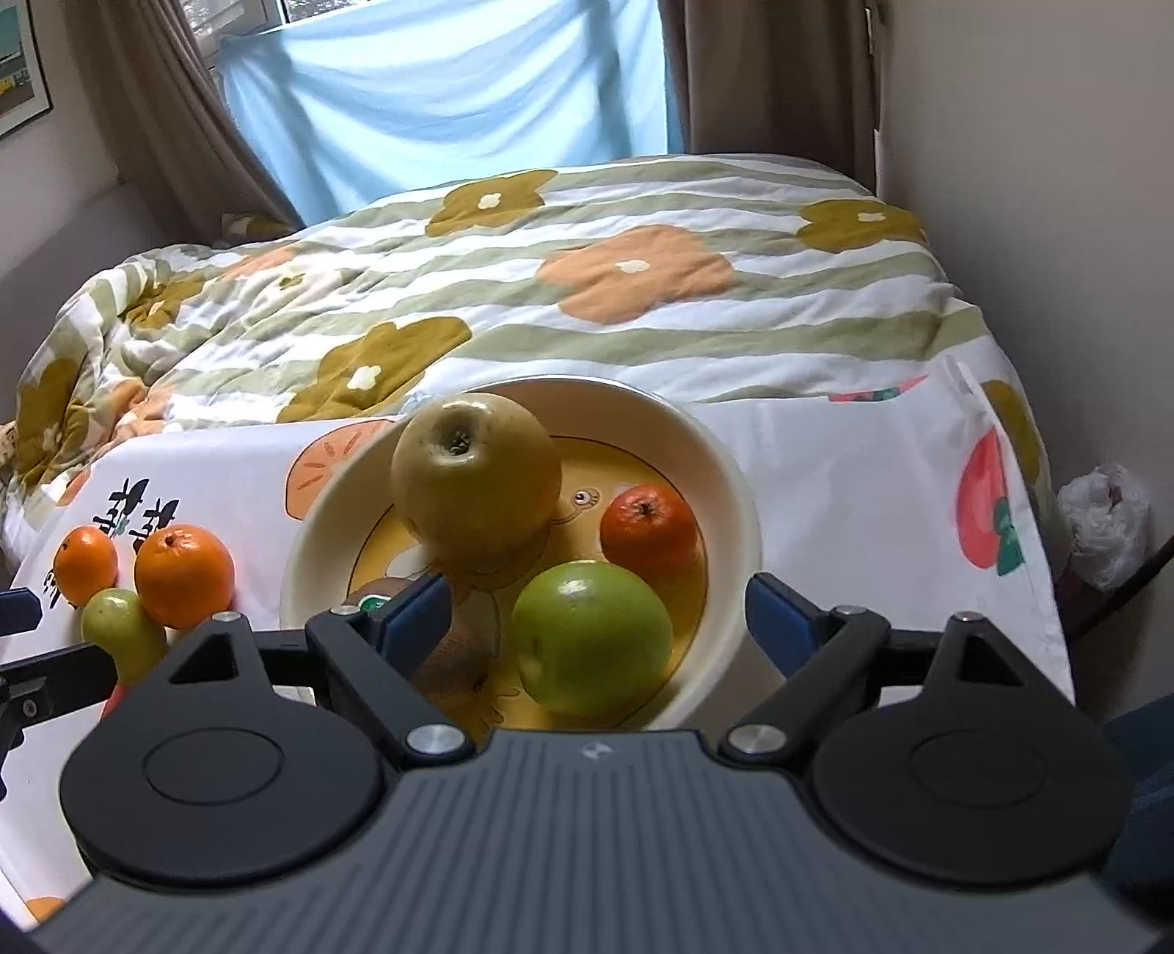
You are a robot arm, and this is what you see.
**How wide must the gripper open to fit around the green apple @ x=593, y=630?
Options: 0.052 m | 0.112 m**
0.052 m

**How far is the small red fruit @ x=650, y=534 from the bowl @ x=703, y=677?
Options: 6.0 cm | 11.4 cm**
6.0 cm

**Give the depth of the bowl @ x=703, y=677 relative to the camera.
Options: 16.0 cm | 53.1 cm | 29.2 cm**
16.0 cm

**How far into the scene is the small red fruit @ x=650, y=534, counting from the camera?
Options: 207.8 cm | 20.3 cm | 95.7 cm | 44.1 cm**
20.3 cm

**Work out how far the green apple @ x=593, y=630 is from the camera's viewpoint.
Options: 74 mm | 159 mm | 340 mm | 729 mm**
159 mm

